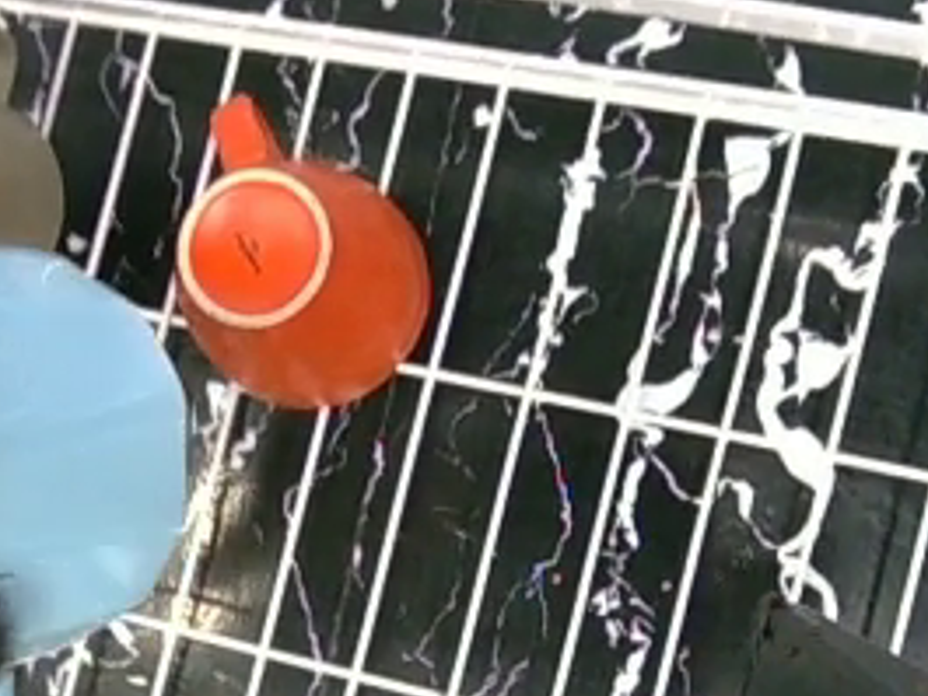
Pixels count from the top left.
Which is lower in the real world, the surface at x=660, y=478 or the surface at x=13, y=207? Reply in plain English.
The surface at x=660, y=478 is lower.
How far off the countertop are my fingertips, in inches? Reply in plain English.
I'd estimate 10.3 inches.
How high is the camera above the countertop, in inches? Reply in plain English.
The camera is at 16.0 inches.
